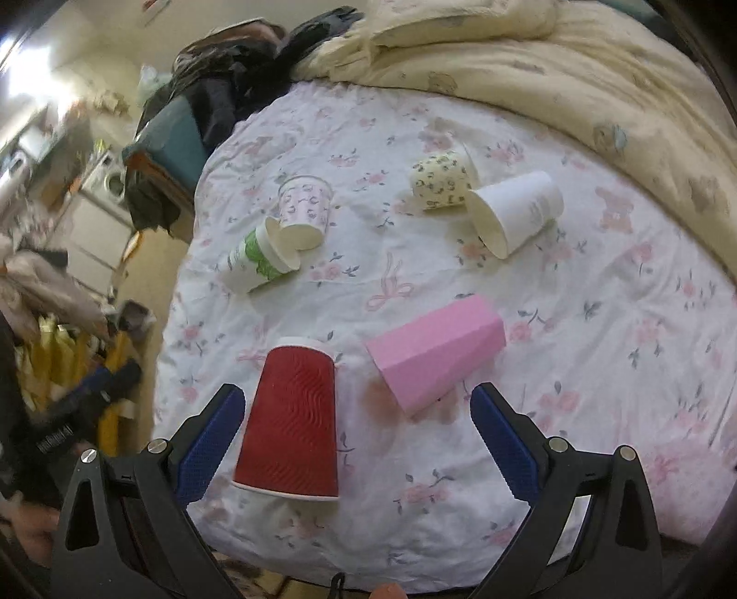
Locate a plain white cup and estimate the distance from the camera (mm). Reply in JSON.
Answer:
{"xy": [515, 212], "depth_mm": 200}

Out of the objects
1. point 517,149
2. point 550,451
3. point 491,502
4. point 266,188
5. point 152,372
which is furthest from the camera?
point 152,372

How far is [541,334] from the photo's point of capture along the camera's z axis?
202 mm

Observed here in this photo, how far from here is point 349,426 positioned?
232mm

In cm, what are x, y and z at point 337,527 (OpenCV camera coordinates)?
(-1.7, 18.2, 18.2)

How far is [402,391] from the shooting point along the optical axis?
0.587 feet

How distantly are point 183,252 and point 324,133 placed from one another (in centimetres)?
137.6

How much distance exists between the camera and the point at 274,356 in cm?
22.3

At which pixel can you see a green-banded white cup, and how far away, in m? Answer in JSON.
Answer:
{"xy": [253, 265], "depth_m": 0.294}

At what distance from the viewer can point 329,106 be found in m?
0.483

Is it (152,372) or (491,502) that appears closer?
(491,502)

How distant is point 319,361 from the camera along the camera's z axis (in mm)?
224

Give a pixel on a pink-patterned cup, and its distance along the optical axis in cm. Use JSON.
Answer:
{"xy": [303, 212], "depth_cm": 29.9}

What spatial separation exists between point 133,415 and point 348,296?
5.068 ft

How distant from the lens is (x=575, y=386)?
16.9cm

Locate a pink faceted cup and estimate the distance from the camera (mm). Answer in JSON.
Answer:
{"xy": [435, 352], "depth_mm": 183}

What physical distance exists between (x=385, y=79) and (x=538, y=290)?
1.605 ft

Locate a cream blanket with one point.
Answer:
[553,69]

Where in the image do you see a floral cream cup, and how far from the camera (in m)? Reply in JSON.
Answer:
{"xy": [442, 181], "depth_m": 0.255}

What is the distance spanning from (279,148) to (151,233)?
2.061m

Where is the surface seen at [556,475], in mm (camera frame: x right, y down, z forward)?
(54, 45, 52)

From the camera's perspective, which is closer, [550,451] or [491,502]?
[550,451]

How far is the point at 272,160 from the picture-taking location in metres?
0.474
